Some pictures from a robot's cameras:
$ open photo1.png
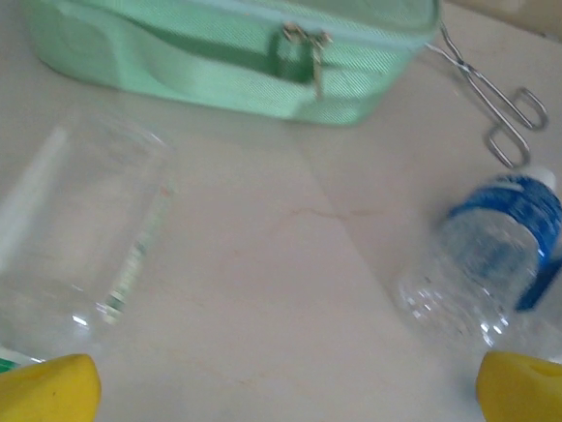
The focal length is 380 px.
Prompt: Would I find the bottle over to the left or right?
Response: Right.

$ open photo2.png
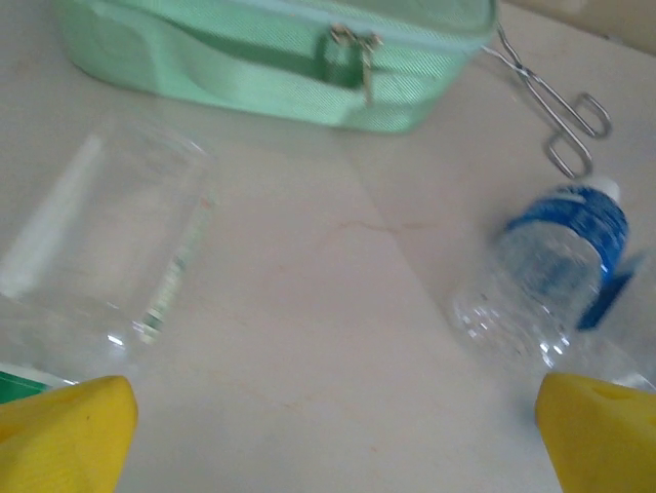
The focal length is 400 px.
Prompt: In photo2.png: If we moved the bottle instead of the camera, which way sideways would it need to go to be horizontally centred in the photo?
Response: Left.

